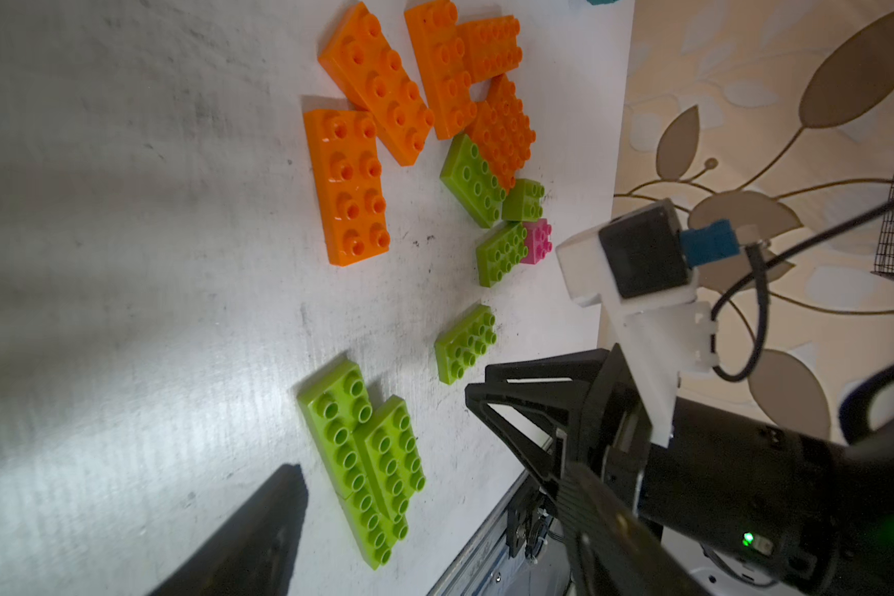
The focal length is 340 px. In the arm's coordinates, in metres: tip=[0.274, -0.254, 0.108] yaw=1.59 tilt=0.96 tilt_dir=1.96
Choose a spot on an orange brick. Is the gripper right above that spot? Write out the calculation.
Orange brick: pixel (358, 60)
Going straight down, the gripper lands at: (265, 390)
Error right in the picture ≈ 0.044 m
Error up in the picture ≈ 0.132 m
Picture right, in the arm's axes = (cos(yaw), sin(yaw)) = (cos(1.59), sin(1.59)) = (-0.019, 1.000)
Picture up, in the arm's axes = (-sin(yaw), cos(yaw)) = (-1.000, -0.019)
Move = error right × picture right + error up × picture up = 0.044 × (-0.019, 1.000) + 0.132 × (-1.000, -0.019) = (-0.133, 0.041) m
Target = tip + move = (0.274, -0.254) + (-0.133, 0.041) = (0.141, -0.213) m
Length of the move = √((-0.133)² + 0.041²) = 0.139 m
Lined up (within 0.02 m)? 0.139 ≥ 0.02, so no
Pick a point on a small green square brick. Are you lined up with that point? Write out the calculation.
Small green square brick: pixel (502, 249)
Going straight down, the gripper lands at: (265, 390)
Error right in the picture ≈ 0.183 m
Error up in the picture ≈ 0.047 m
Picture right, in the arm's axes = (cos(yaw), sin(yaw)) = (cos(1.59), sin(1.59)) = (-0.019, 1.000)
Picture up, in the arm's axes = (-sin(yaw), cos(yaw)) = (-1.000, -0.019)
Move = error right × picture right + error up × picture up = 0.183 × (-0.019, 1.000) + 0.047 × (-1.000, -0.019) = (-0.050, 0.182) m
Target = tip + move = (0.274, -0.254) + (-0.050, 0.182) = (0.224, -0.072) m
Length of the move = √((-0.050)² + 0.182²) = 0.189 m
Lined up (within 0.02 m)? 0.189 ≥ 0.02, so no
